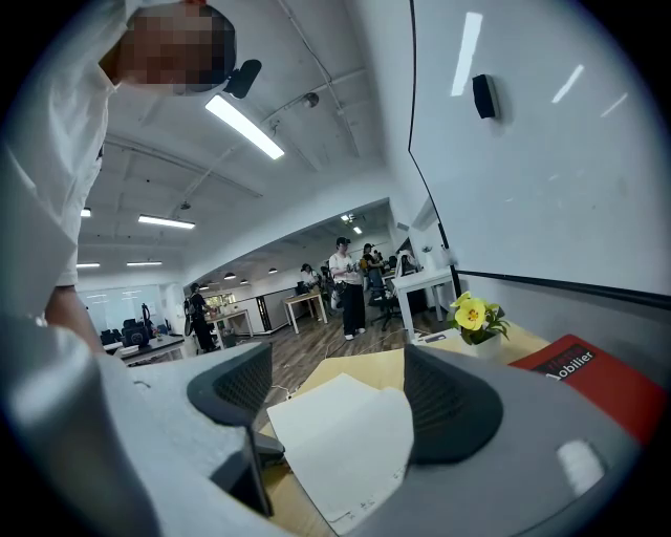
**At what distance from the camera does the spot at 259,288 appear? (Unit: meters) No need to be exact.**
5.42 m

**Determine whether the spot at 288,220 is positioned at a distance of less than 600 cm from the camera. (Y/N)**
Y

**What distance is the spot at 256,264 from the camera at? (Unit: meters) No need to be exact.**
5.39 m

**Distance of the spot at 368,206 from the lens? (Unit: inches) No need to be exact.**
116 in

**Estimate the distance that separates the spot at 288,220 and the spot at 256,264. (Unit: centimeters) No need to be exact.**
281 cm

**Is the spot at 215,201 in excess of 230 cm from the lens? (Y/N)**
Y

